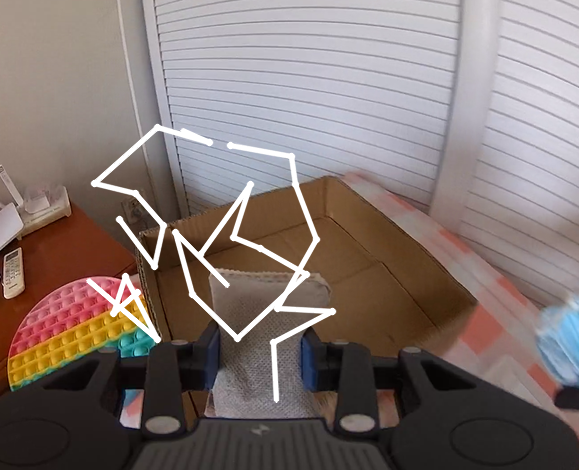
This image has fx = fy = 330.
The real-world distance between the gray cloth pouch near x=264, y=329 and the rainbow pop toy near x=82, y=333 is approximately 11 inches.
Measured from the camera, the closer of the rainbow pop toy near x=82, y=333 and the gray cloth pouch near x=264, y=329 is the gray cloth pouch.
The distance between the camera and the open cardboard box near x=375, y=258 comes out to 15 inches.
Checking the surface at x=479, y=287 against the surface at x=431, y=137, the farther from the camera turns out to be the surface at x=431, y=137.
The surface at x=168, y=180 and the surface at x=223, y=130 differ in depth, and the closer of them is the surface at x=223, y=130.
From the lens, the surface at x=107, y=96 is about 28 inches away.
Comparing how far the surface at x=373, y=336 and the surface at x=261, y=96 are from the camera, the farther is the surface at x=261, y=96.
